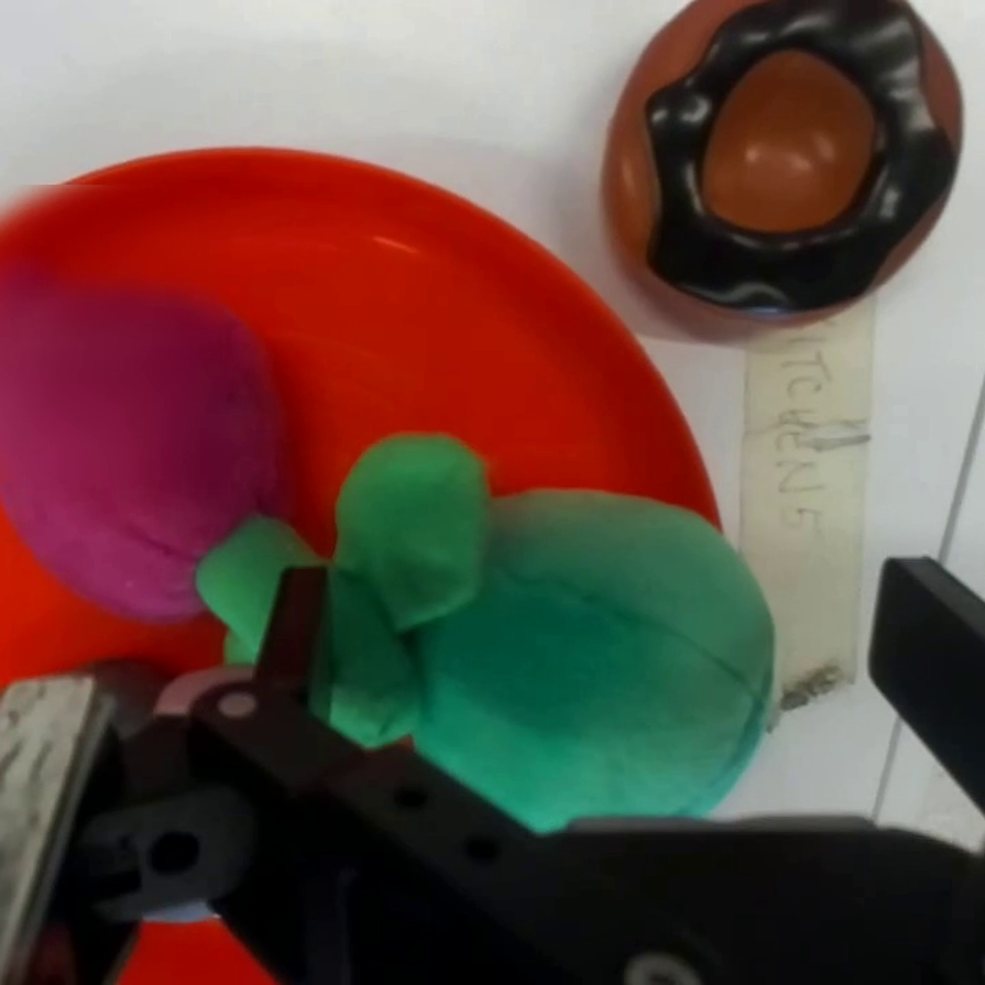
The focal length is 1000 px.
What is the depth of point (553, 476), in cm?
21.1
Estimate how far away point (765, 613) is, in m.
0.171
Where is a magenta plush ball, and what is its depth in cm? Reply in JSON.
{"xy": [134, 439], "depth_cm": 17.1}
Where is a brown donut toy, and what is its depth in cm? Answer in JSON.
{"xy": [781, 149], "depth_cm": 17.1}
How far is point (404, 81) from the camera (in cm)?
20.0
